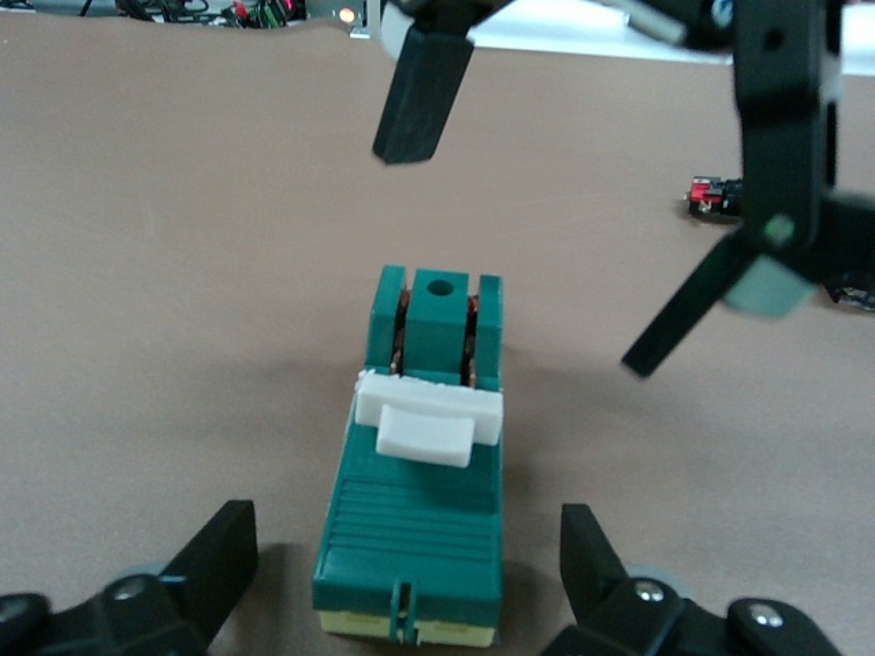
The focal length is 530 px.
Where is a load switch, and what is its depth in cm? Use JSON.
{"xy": [413, 525], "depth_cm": 12.7}
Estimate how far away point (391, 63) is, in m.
0.536
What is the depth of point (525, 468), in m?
0.178
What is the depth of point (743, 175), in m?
0.122
